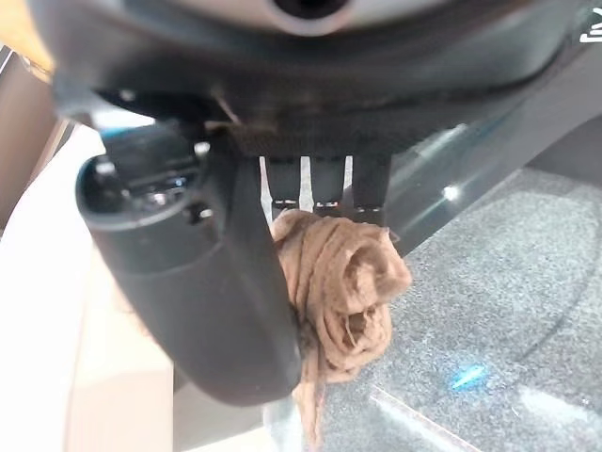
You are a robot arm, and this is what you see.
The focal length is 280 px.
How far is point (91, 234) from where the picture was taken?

0.061 m, roughly.

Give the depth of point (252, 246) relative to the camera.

Point (252, 246) sits about 0.077 m away.

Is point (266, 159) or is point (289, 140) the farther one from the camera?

It would be point (266, 159).

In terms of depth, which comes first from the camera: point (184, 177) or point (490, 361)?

Pretty sure it's point (184, 177).

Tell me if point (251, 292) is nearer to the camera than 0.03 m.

no

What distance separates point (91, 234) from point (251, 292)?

Somewhere around 0.039 m.

